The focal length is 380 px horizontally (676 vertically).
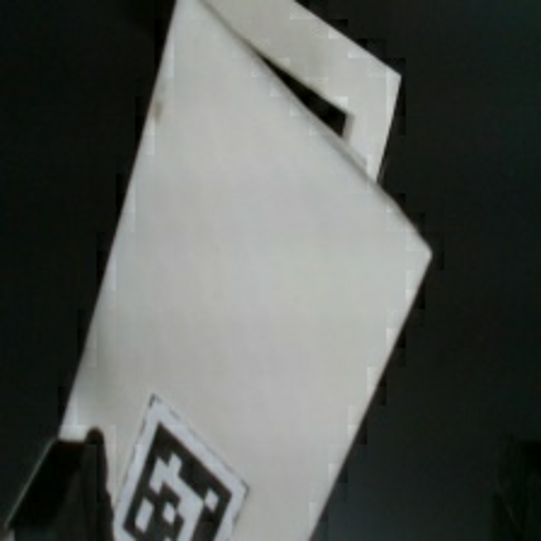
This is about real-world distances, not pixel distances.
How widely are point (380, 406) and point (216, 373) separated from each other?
0.705ft

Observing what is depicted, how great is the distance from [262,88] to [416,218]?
0.209 m

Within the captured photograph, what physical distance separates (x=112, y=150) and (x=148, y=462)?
0.642 ft

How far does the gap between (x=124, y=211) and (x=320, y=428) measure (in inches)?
1.95

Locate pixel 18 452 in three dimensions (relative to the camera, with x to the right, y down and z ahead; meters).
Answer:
(-0.190, 0.078, 0.283)

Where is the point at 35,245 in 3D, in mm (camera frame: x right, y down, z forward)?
(-164, -8, 263)

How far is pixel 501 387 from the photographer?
0.892 feet

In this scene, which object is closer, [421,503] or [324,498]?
[324,498]

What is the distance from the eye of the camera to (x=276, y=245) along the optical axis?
79 millimetres

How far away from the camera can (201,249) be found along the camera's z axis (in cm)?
8.0

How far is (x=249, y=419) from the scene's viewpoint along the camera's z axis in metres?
0.085

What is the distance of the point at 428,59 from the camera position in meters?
0.244

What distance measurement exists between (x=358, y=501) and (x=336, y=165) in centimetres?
24.0

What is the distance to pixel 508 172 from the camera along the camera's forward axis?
25.3 cm

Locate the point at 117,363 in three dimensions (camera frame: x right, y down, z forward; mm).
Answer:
(-35, 12, 84)

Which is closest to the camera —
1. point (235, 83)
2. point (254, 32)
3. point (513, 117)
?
point (235, 83)

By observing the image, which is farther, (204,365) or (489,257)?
(489,257)

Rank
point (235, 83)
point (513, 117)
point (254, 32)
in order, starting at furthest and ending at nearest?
point (513, 117) → point (254, 32) → point (235, 83)

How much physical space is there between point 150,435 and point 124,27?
20.2 centimetres

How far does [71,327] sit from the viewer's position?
0.886 ft

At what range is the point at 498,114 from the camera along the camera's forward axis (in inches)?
9.76

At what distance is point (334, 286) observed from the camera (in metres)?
0.079
